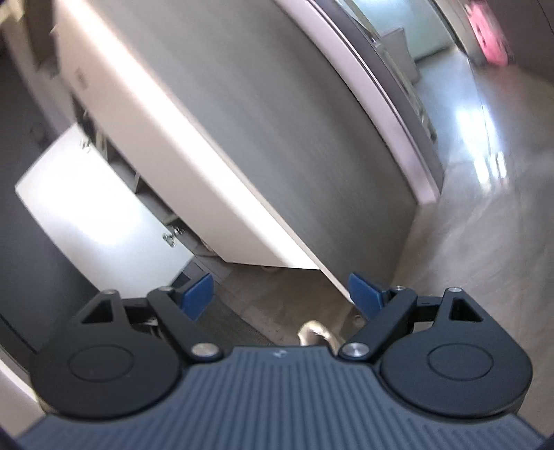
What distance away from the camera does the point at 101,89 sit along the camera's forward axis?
35.4 cm

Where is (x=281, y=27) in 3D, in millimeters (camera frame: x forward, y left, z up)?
(363, 3, 350)

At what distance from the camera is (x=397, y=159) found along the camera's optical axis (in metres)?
0.53

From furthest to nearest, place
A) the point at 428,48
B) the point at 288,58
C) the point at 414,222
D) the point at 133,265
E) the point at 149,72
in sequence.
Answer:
the point at 428,48, the point at 133,265, the point at 414,222, the point at 288,58, the point at 149,72

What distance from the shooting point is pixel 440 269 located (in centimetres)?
43.9

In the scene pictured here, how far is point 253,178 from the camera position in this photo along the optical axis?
0.32 m

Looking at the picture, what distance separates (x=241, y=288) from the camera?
913mm

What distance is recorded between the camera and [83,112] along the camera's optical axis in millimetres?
720

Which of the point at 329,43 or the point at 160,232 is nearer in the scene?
the point at 329,43

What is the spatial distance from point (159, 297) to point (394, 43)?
1715mm

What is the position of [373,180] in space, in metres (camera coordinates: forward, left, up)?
(0.459, -0.170, 0.080)

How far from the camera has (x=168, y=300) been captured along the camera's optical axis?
8.3cm

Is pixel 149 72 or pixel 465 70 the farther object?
pixel 465 70

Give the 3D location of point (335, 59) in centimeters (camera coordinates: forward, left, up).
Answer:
(41.8, -10.1, 31.7)

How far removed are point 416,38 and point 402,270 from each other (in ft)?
6.38

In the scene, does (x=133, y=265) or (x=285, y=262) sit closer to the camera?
(x=285, y=262)

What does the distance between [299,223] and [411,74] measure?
5.195ft

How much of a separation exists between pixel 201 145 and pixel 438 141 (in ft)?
2.70

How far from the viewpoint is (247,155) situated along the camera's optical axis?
0.32 metres

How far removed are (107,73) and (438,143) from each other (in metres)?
0.95

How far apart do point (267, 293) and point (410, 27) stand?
2085mm

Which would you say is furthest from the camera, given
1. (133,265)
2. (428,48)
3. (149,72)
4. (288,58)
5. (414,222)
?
(428,48)

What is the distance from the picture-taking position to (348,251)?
0.41 metres
